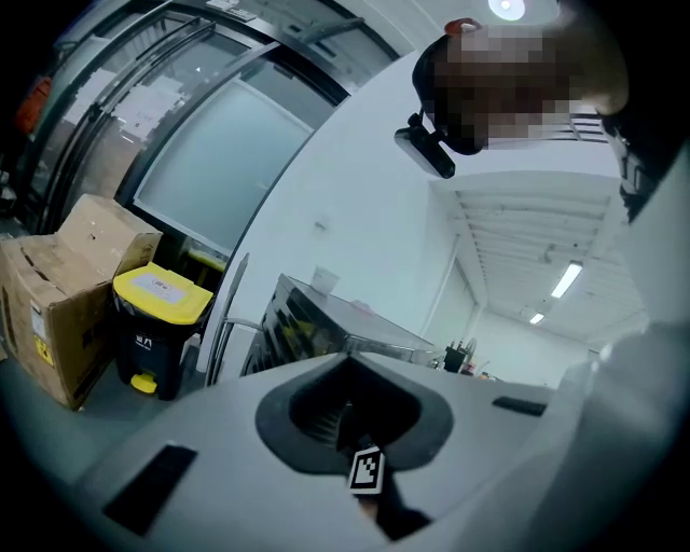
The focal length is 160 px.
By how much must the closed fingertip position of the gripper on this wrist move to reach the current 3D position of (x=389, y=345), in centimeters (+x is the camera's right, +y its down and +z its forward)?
(7.6, 8.5, 18.5)

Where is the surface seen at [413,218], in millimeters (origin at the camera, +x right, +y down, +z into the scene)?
(669, -565, 1507)

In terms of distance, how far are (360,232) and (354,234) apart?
0.199 ft

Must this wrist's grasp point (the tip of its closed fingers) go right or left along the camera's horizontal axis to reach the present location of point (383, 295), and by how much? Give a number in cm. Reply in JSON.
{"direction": "right", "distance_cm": 33.3}

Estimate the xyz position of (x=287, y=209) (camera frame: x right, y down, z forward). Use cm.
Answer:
(-34.3, -37.7, 87.1)

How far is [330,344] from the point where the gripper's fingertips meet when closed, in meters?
0.16

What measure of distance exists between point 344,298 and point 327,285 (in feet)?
2.12

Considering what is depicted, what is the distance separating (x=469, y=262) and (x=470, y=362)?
3.74 m

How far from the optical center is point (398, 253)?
1.48 metres

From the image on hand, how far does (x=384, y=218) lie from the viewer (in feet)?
4.24

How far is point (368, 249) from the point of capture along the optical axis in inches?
49.70

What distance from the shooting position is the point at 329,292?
617 mm

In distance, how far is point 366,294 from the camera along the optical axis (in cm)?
134.8

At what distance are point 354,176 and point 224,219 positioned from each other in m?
0.97

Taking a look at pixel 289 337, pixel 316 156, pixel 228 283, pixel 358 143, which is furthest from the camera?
pixel 358 143

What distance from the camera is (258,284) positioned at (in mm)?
861

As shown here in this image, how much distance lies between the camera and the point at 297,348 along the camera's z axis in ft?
1.03

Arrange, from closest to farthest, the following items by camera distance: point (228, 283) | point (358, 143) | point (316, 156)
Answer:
point (228, 283) < point (316, 156) < point (358, 143)

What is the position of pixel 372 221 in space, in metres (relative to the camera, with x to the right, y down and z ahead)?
(0.203, -0.418, 1.228)

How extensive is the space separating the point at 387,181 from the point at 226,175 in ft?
4.06

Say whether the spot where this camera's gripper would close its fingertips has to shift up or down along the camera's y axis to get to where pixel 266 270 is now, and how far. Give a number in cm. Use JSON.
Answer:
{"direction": "up", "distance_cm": 8.0}

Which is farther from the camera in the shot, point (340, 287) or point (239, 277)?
point (340, 287)

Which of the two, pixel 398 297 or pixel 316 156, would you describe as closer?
pixel 316 156

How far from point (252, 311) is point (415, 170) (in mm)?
1845

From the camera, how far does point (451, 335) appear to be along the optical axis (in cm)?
349.5

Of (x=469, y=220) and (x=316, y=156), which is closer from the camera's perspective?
(x=316, y=156)

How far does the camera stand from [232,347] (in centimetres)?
74.1
